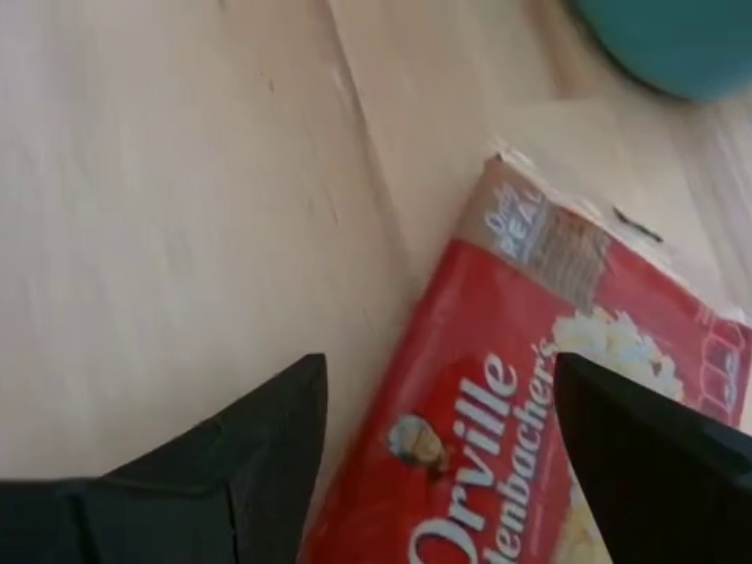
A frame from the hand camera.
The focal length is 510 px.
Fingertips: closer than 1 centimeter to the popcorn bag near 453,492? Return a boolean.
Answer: false
